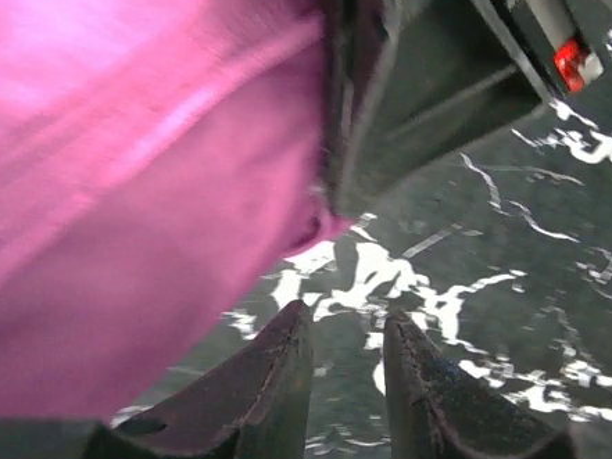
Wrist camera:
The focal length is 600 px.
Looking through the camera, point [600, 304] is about 0.320 m away.
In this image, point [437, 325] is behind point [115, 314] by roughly 0.073 m.
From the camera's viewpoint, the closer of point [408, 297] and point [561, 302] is point [408, 297].
